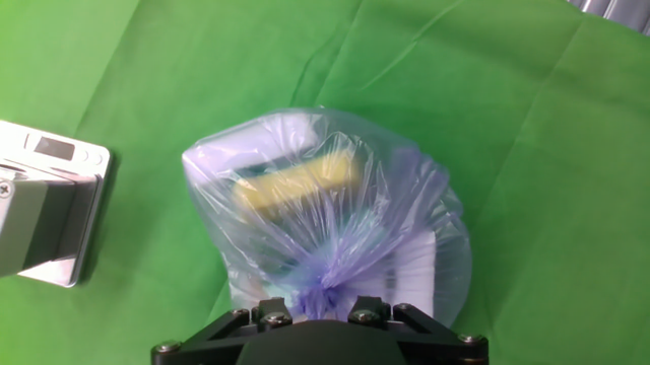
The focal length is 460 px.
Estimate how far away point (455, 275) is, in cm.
35.4
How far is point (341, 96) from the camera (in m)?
0.421
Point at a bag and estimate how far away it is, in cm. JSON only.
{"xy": [328, 204], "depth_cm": 32.0}
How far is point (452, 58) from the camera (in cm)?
42.2
